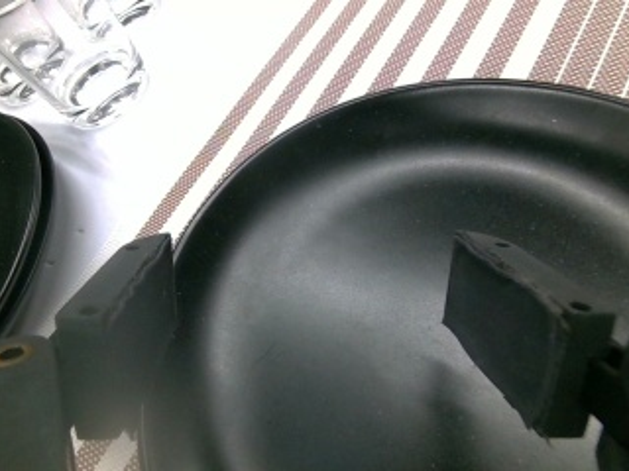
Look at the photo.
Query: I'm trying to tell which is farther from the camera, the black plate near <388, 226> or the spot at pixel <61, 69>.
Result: The spot at pixel <61, 69>
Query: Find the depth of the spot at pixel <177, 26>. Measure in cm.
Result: 29.2 cm
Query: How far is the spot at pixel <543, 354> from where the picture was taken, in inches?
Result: 3.0 in
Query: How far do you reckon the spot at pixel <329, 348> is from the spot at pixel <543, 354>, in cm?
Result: 9.2 cm
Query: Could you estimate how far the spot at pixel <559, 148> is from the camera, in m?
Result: 0.168 m
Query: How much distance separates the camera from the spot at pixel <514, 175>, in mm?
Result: 173 mm
